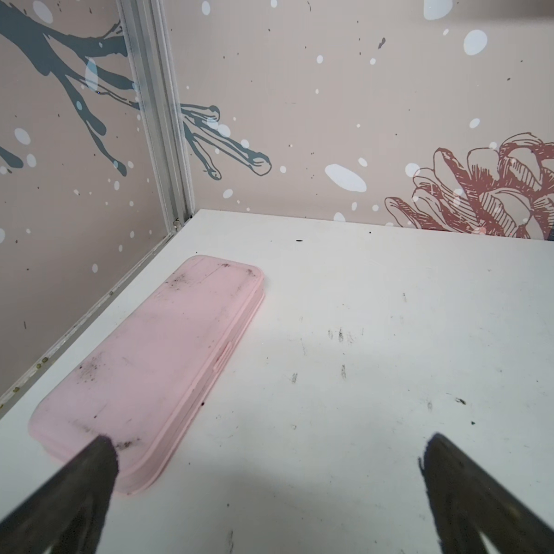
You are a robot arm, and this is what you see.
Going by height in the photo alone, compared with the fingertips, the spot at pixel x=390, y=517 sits lower.
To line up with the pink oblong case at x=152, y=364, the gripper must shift left.
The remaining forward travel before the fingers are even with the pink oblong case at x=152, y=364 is 0.110 metres.
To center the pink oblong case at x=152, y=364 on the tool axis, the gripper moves 0.082 metres left and 0.070 metres down.
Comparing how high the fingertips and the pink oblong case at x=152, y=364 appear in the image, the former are lower.
